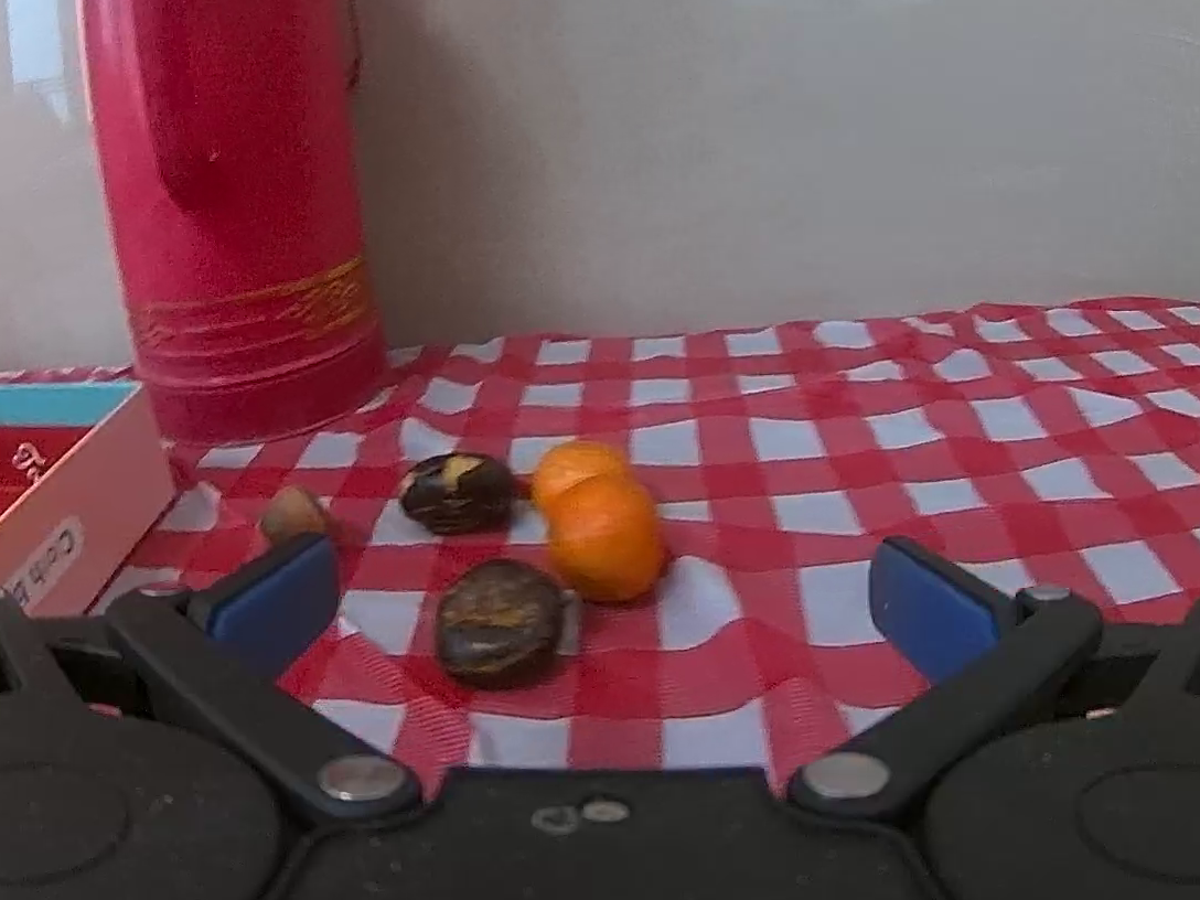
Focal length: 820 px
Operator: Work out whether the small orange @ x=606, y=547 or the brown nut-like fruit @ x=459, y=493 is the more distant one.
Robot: It's the brown nut-like fruit.
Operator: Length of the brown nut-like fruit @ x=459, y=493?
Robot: I'd say 45 mm.
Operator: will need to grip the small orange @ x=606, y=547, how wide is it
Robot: 35 mm or so.
